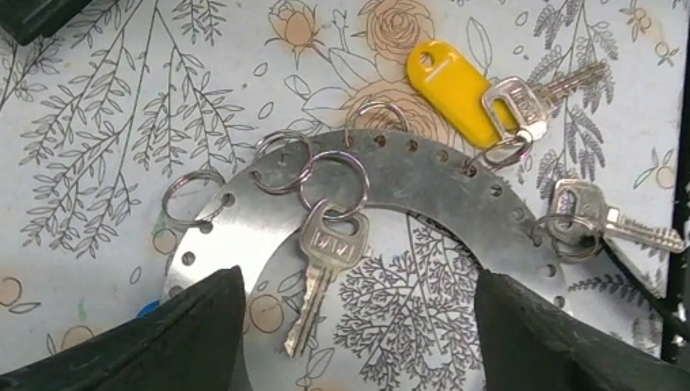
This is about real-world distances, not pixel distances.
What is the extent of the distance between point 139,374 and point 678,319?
0.192 metres

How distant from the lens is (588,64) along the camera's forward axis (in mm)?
224

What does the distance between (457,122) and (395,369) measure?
90 mm

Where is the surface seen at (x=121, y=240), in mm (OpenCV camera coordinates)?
(-75, 15, 198)

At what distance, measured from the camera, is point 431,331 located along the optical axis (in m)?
0.199

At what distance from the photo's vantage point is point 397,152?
20.7cm

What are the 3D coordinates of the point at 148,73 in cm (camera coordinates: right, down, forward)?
(-6.9, -4.3, 21.0)

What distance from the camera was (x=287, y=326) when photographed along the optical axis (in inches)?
7.71

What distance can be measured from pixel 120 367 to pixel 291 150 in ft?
0.423

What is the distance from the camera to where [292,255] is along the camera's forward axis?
0.657ft

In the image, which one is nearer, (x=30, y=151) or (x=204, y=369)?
(x=204, y=369)

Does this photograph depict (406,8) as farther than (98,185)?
Yes

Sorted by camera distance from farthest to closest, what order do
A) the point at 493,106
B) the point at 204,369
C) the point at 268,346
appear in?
the point at 493,106
the point at 268,346
the point at 204,369

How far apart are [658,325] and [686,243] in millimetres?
33

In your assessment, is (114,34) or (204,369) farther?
(114,34)

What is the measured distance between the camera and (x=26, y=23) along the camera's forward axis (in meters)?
0.187

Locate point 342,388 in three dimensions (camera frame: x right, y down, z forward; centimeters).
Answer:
(0.0, 6.5, 19.3)

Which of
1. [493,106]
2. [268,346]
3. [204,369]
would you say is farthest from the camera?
[493,106]

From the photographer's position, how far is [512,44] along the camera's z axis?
223mm

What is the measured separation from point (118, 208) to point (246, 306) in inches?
2.15

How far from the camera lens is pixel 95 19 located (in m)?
0.213

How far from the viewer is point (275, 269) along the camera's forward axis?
19.9 cm

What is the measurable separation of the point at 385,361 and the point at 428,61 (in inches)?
4.33
